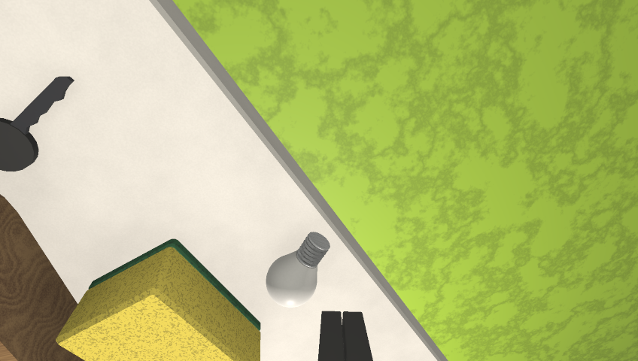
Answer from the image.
In this photo, of the sponge located at [161, 313] and the point at [590, 285], the one closer to the camera is the sponge located at [161, 313].
From where the picture was taken, the key located at [17, 130] is about 0.134m away.
The straight-line distance between the sponge located at [161, 313] and the key located at [17, 130] is 0.099m.
The depth of the bulb located at [297, 272] is 0.168m.
Relative to the camera, the point at [569, 327] sits at a depth of 1.441m.
For the point at [159, 340] versus the point at [431, 283], closer to the camera is the point at [159, 340].
